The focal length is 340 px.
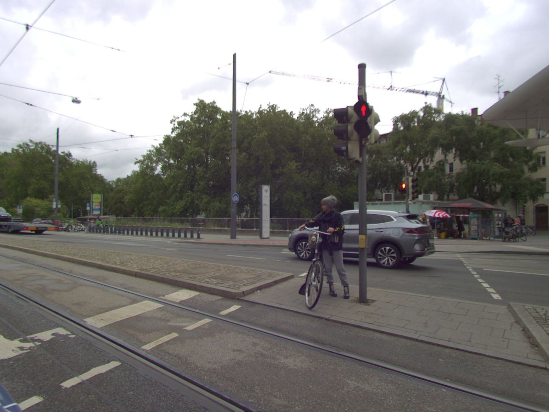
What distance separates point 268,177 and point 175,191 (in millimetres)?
24929

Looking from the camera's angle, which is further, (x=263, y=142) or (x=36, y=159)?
(x=36, y=159)

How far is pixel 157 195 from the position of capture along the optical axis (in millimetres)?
67347

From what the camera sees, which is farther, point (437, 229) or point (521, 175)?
point (521, 175)

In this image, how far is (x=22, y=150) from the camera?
7353 centimetres

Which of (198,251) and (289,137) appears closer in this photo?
(198,251)

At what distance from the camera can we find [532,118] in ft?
58.8

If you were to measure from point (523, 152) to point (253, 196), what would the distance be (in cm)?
3693

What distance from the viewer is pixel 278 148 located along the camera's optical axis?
5501 cm

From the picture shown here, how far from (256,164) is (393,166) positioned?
23067 mm

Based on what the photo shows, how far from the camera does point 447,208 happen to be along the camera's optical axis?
95.7 ft

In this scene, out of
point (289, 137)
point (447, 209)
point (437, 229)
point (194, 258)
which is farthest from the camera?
point (289, 137)

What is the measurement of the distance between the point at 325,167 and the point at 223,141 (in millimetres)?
22689

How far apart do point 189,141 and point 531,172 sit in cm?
5546

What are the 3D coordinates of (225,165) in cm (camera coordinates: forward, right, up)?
(5929, -864, 693)

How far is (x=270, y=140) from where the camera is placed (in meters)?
62.6

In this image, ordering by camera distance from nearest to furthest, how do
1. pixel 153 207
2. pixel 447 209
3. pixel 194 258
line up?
pixel 194 258
pixel 447 209
pixel 153 207

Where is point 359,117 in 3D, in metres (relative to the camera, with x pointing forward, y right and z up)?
(5.58, 1.35, 1.38)

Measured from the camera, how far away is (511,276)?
8.58 metres

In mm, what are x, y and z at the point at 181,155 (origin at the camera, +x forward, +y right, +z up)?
(68583, -18978, 10063)

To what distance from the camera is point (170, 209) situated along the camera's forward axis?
206 ft

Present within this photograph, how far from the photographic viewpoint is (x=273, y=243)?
56.7ft

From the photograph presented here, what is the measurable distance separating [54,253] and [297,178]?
145ft
